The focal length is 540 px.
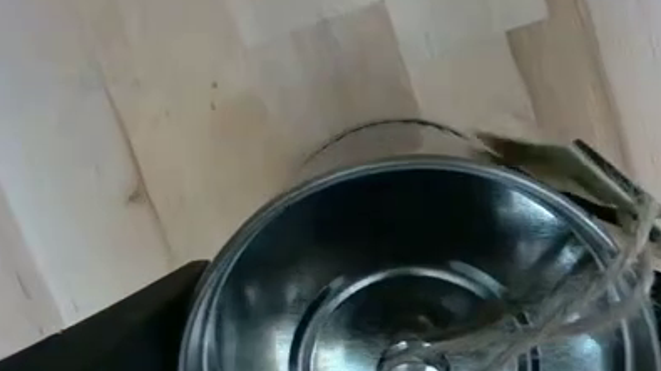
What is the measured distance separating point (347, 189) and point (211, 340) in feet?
0.112

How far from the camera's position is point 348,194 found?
87mm

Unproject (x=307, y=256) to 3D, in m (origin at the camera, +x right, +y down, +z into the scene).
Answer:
(-0.004, 0.012, 0.089)

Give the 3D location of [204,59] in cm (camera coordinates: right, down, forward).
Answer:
(-3.6, -3.7, 16.3)

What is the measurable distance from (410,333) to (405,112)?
0.276 feet

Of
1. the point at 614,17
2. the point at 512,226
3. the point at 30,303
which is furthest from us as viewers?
the point at 30,303

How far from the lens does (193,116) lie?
0.166 m

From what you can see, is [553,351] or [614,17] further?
[614,17]

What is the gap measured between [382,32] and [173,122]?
2.67 inches

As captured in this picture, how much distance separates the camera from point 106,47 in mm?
166

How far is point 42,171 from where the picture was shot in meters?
0.175

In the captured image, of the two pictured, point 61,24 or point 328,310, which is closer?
point 328,310

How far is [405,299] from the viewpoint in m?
0.088

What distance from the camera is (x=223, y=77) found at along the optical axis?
0.535 ft

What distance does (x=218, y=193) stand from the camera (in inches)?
6.63

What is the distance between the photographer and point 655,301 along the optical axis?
8.3cm

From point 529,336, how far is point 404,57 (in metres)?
0.095

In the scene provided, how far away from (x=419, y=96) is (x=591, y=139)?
0.052m

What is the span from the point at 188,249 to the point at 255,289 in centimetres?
8.8

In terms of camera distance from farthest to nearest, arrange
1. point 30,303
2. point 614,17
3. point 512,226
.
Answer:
point 30,303
point 614,17
point 512,226

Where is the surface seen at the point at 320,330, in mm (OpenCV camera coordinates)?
(-2, 24, 90)

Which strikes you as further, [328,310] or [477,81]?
[477,81]

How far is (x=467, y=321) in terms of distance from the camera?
0.087m
